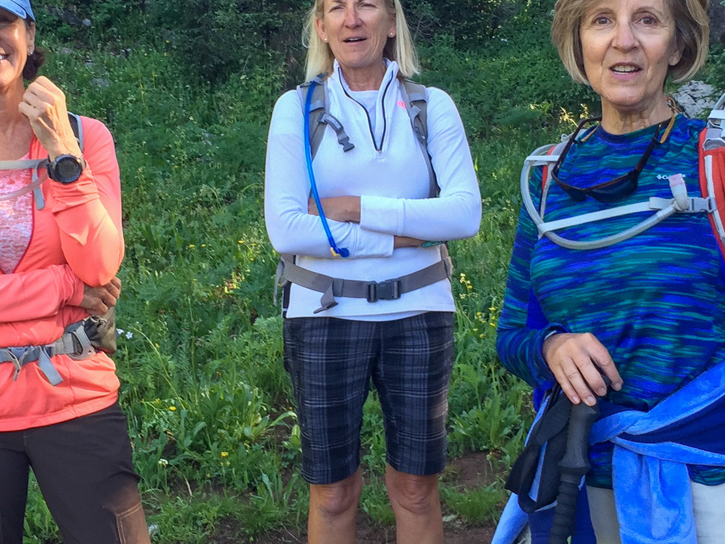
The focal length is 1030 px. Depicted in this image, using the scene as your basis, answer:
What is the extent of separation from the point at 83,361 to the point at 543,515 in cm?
145

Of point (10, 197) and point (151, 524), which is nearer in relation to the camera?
point (10, 197)

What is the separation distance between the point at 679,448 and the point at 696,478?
73 mm

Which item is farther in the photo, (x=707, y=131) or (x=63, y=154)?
(x=63, y=154)

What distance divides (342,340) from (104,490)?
3.11ft

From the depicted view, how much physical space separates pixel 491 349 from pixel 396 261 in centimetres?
321

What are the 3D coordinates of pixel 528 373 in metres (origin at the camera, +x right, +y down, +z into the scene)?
(0.39, 0.23, 2.43)

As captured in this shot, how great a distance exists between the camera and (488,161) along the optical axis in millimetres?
11481

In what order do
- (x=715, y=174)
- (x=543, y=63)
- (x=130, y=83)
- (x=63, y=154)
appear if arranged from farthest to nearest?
(x=543, y=63) → (x=130, y=83) → (x=63, y=154) → (x=715, y=174)

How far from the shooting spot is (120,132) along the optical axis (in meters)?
11.6

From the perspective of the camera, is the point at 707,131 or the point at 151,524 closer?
the point at 707,131

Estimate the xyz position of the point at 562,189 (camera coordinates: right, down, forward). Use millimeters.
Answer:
(458, -190, 2329)

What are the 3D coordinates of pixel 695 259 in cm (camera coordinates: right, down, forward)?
(70, -3, 214)

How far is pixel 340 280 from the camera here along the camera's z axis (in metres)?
3.54

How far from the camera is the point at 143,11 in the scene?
57.8 ft

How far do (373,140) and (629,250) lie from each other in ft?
5.14

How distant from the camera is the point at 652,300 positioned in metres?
2.16

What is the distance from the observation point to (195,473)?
5703mm

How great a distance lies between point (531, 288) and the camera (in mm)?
2458

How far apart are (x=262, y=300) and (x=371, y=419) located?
179cm

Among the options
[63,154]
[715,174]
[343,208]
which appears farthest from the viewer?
[343,208]

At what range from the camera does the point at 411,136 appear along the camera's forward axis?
11.9 ft

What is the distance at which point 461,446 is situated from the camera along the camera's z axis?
5926 mm
